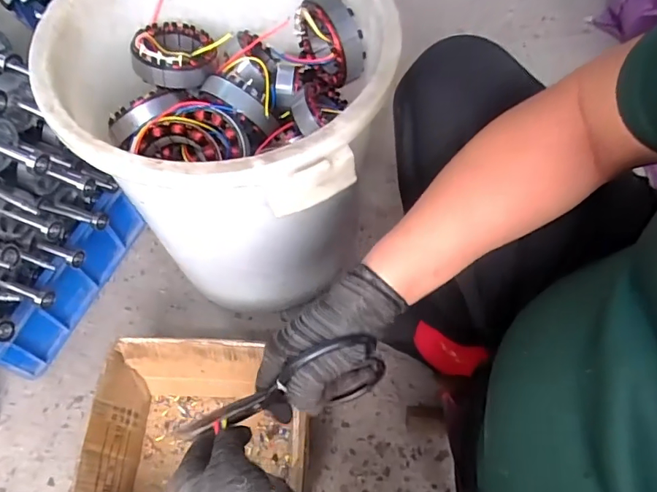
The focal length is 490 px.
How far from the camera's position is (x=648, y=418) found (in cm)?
27.8

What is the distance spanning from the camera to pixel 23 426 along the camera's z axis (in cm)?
79.3

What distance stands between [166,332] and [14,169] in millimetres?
356

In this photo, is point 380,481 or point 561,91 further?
point 380,481

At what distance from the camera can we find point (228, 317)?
35.08 inches

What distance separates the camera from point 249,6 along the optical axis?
2.370 ft

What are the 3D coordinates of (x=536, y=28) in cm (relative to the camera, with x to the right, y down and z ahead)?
(53.2, -56.0, 131.6)

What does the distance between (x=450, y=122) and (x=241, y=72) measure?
32.2 cm

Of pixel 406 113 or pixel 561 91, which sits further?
pixel 406 113

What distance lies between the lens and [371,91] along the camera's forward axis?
1.689ft

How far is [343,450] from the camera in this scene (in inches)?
30.81

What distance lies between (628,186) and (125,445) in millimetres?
735

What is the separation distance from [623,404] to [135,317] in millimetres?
802

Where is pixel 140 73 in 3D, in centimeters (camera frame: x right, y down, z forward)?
(-25.8, -23.5, 67.2)

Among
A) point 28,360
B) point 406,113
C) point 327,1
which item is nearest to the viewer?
point 406,113

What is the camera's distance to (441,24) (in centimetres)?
145.7

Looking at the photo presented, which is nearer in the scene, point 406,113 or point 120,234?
point 406,113

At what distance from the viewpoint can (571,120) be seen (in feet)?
1.274

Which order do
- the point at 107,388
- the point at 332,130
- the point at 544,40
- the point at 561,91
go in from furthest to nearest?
1. the point at 544,40
2. the point at 107,388
3. the point at 332,130
4. the point at 561,91

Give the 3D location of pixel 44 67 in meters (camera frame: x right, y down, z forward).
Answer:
(-0.306, -0.191, 0.525)

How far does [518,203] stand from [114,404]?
0.620 metres

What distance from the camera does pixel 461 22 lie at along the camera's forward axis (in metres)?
1.478

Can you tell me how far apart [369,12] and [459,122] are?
0.200 m
